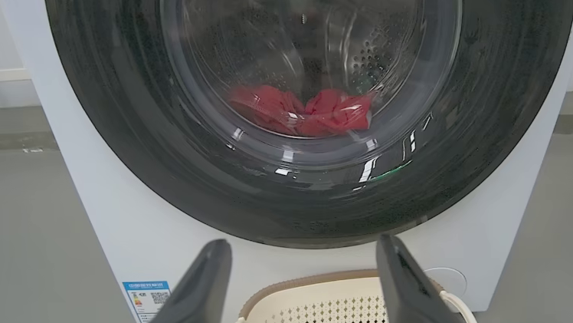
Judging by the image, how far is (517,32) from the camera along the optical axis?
0.33 meters

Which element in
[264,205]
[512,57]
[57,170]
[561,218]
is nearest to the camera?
[512,57]

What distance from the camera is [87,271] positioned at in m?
0.74

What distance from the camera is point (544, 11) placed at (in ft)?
1.04

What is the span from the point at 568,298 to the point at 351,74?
566 mm

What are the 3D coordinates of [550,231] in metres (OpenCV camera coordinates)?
(0.579, 0.153, 0.770)

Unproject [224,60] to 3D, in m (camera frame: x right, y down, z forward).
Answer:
(-0.071, -0.115, 0.444)

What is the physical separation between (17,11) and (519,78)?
48.4 cm

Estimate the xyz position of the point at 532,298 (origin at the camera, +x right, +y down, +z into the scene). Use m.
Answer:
(0.434, 0.243, 0.615)

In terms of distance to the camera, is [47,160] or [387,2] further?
[47,160]

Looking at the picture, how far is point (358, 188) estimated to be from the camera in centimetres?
42.4

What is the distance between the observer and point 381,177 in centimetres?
42.1

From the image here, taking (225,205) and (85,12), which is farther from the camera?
(225,205)

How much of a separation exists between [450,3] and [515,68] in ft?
0.30

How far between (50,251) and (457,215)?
2.611 ft

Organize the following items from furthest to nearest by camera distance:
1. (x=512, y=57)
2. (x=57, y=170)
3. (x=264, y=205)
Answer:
(x=57, y=170), (x=264, y=205), (x=512, y=57)

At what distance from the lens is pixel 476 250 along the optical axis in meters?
0.51

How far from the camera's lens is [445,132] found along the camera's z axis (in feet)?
1.31

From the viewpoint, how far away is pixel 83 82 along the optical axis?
37.6 centimetres

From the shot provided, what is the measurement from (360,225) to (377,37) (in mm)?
218

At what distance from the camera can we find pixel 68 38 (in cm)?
35.9

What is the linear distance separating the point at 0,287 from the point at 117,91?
58.4cm

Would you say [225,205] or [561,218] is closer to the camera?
[225,205]
